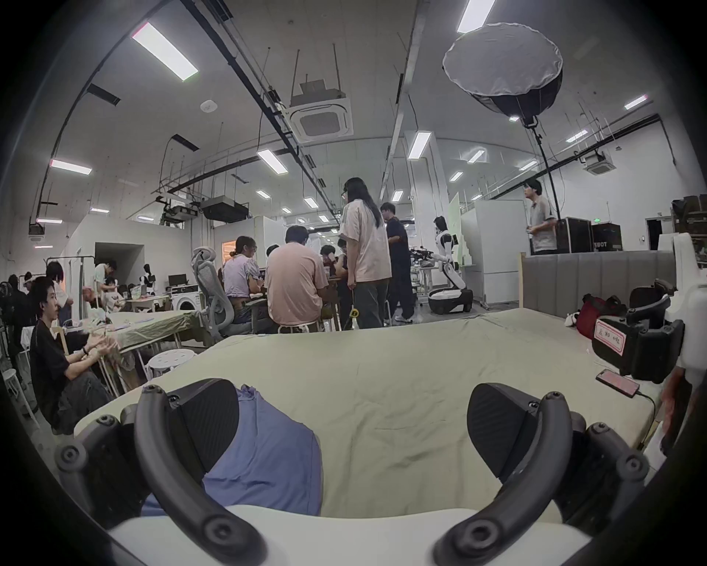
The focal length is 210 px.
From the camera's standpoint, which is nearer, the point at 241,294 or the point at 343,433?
the point at 343,433

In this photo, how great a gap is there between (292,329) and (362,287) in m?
0.624

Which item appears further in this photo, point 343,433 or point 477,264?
point 477,264

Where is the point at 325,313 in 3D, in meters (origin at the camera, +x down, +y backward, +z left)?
(0.310, -2.144, 0.293)

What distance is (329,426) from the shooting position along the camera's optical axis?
1.355 ft

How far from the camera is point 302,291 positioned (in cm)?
149.1

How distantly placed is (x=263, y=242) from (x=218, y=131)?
3.622 metres

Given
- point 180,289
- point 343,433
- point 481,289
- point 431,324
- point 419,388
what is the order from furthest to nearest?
point 481,289, point 180,289, point 431,324, point 419,388, point 343,433

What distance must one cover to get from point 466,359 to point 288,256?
4.366 feet

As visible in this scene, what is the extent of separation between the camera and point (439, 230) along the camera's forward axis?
10.379 ft

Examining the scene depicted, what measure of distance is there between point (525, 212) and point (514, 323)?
3.063 meters

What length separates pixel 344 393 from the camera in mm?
556

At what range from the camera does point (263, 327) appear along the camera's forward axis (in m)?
1.730

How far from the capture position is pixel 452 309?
116.19 inches

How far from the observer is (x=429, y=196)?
5.609 m

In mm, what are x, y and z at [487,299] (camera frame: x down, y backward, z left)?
(259, -2961, -2165)

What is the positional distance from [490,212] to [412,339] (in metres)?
3.045

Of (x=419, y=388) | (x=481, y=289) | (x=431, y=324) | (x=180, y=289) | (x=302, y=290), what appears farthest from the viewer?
(x=481, y=289)

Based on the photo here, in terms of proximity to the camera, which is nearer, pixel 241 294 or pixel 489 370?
pixel 489 370

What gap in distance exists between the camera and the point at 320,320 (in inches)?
67.97

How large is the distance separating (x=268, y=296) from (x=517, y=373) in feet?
5.148

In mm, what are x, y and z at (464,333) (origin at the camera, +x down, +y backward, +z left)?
(241, -906, -536)

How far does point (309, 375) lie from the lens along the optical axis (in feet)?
2.227
